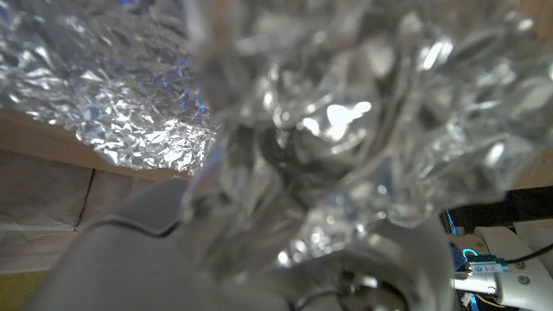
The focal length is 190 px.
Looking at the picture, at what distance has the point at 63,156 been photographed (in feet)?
1.179

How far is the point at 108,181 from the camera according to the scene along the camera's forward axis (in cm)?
43.3

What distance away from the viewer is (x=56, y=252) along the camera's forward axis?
0.358 metres

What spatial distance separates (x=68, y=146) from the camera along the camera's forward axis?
0.319 metres

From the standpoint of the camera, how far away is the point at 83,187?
15.93 inches

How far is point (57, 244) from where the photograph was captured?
0.362 m
